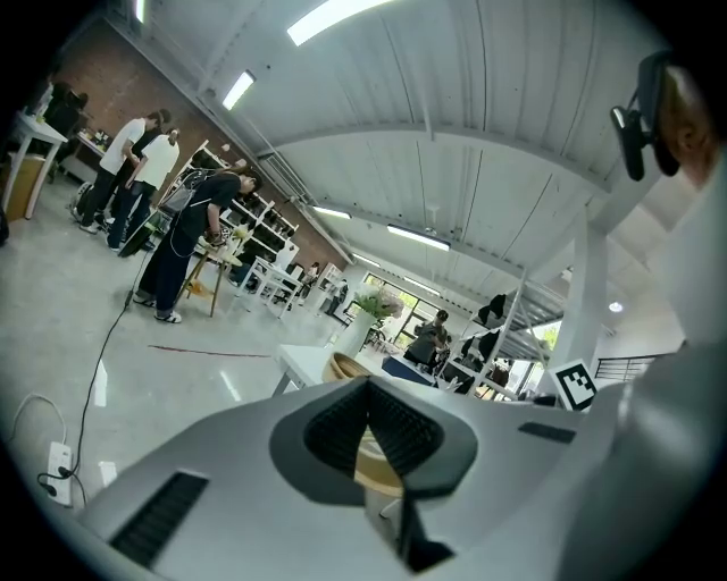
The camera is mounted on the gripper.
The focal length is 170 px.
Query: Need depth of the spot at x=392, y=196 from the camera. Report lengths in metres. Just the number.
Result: 2.770
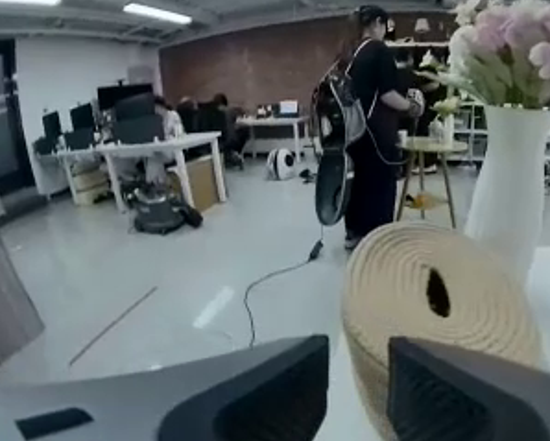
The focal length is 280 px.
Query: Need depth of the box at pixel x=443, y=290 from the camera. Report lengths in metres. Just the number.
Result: 0.209
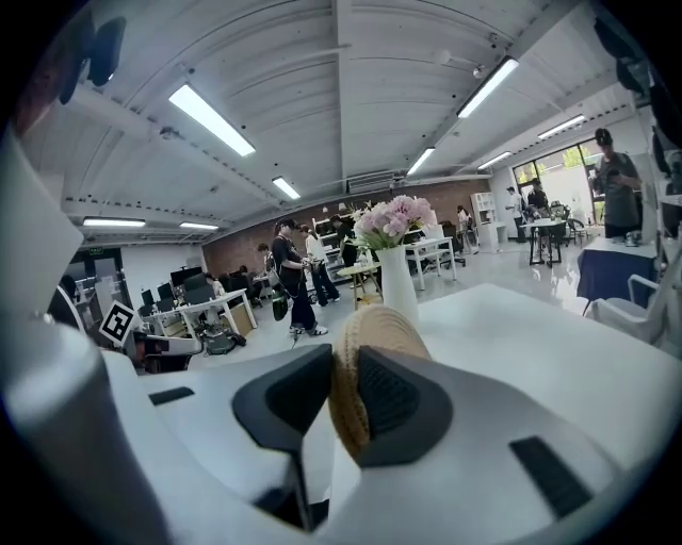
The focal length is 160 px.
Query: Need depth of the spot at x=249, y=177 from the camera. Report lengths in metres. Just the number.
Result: 2.731
